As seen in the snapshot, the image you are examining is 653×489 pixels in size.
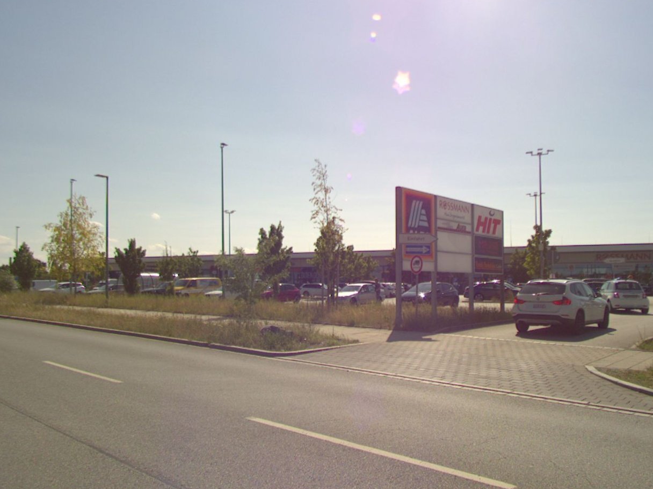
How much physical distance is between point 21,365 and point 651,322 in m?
19.9

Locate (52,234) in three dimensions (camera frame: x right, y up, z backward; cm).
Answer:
(-1844, 69, -3617)

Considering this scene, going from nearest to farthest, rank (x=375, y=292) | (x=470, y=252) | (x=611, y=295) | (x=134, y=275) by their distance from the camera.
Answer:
(x=470, y=252) → (x=611, y=295) → (x=375, y=292) → (x=134, y=275)

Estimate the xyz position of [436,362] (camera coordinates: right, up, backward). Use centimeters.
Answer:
(215, -225, -1036)

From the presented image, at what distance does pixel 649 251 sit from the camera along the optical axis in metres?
68.8

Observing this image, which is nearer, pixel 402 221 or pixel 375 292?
pixel 402 221

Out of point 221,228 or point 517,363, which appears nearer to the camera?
point 517,363

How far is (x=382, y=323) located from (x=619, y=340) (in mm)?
7624

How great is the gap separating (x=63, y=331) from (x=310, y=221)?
9.74m

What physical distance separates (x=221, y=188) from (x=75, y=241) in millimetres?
10344

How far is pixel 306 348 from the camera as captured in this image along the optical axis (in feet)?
40.1

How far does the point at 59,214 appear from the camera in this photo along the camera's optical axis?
35.3m

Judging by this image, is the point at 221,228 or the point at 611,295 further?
the point at 221,228

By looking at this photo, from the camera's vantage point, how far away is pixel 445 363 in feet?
33.8

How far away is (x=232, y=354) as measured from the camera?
38.8 feet

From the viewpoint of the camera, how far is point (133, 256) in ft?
134

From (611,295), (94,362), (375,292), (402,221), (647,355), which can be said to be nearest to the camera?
(94,362)

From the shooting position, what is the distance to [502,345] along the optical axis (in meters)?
12.9

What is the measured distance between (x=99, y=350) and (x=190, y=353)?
2164 mm

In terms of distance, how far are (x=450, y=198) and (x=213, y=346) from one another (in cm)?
1156

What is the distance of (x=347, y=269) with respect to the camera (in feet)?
92.4

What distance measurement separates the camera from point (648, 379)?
831 cm

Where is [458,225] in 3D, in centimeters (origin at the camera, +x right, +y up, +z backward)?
(511, 71, -2083)
